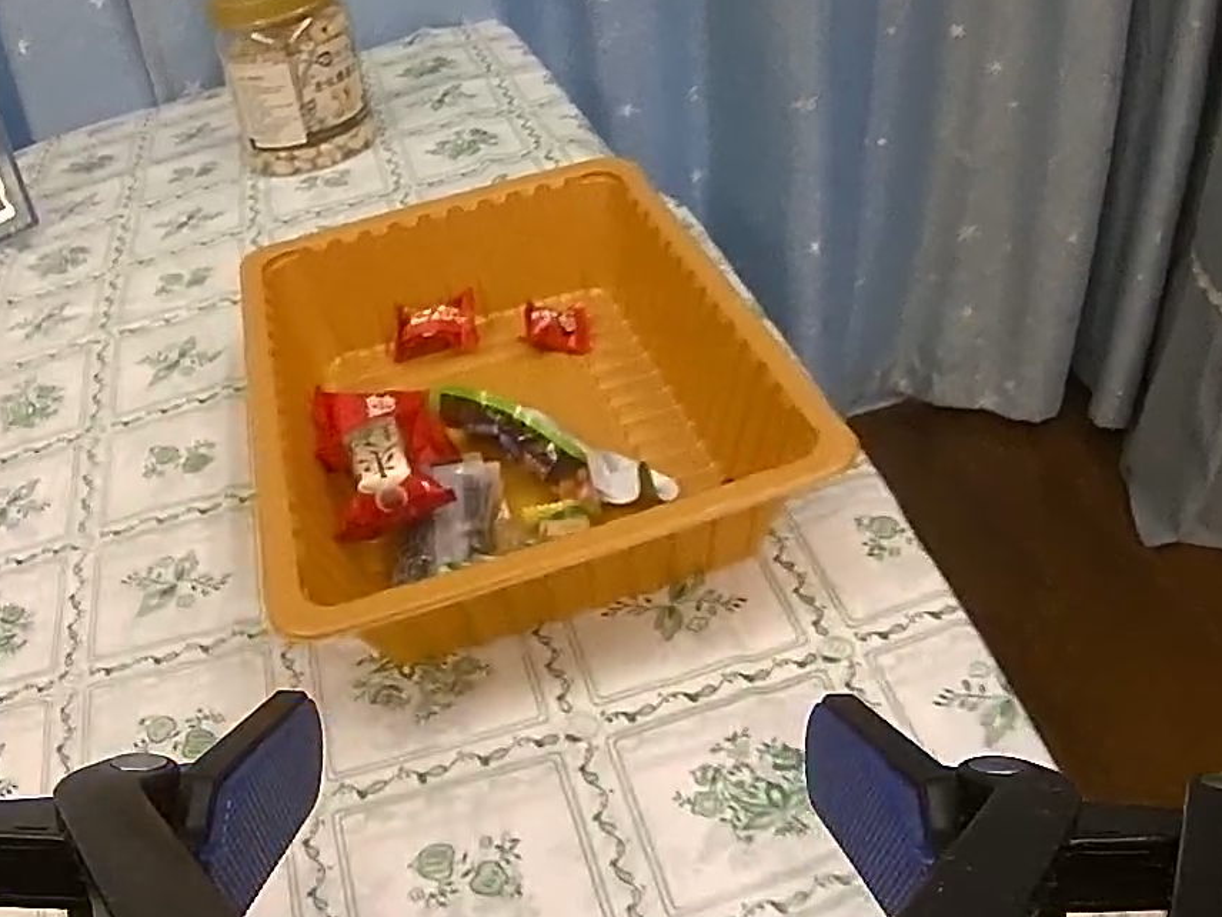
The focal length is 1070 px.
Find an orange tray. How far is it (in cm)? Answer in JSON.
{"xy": [681, 380], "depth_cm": 49.6}
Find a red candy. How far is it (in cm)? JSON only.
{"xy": [427, 329], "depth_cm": 54.7}
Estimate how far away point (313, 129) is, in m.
0.720
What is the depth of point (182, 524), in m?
0.483
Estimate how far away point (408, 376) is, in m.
0.548
